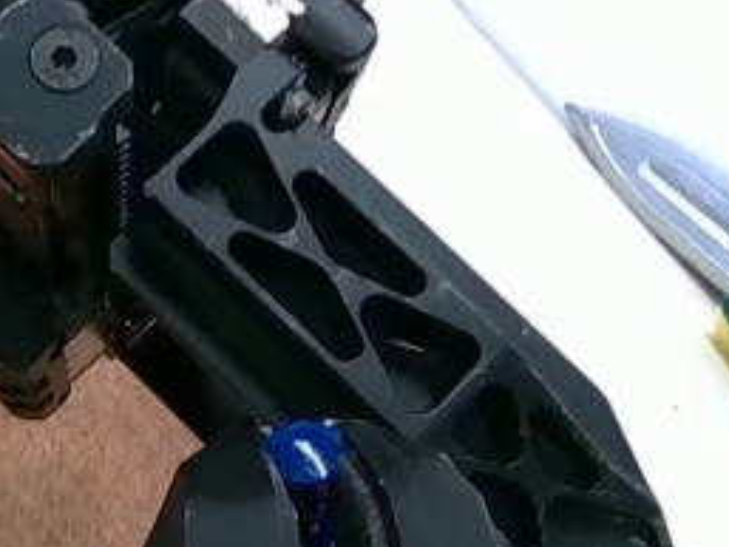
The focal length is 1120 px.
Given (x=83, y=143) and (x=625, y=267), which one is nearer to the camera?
(x=83, y=143)

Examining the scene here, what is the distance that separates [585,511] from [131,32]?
0.229 feet

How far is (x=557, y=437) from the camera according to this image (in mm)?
116

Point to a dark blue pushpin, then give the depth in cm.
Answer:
(290, 446), 9.3 cm

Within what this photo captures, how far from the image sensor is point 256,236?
11.5 cm

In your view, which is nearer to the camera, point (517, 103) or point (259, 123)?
point (259, 123)

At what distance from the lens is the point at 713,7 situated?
28.73 inches

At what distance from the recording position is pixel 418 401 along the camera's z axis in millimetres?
115

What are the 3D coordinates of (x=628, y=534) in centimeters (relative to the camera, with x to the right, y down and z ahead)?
(2.6, 2.7, 11.6)

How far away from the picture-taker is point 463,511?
0.08 m

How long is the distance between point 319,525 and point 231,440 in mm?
11

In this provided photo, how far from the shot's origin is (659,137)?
719 mm

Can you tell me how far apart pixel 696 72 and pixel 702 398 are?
0.880 feet

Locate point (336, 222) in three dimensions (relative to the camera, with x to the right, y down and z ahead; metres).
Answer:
(-0.003, -0.005, 0.121)

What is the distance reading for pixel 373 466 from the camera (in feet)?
0.28

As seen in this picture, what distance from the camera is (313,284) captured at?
0.381 ft

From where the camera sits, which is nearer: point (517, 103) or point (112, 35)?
point (112, 35)
